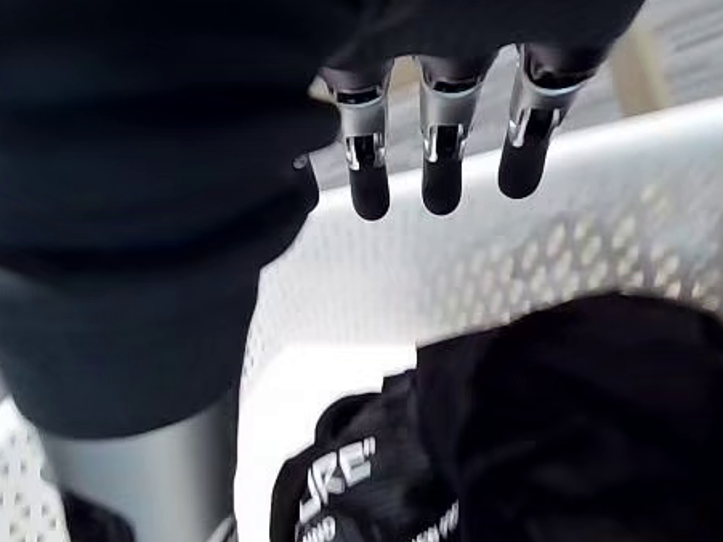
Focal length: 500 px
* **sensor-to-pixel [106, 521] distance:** 8.1 centimeters
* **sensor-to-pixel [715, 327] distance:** 24.3 centimeters
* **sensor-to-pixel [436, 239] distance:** 30.7 centimeters
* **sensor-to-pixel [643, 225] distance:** 25.5 centimeters
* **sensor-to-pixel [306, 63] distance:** 5.9 centimeters
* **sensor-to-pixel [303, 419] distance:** 37.1 centimeters
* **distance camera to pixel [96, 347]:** 6.2 centimeters
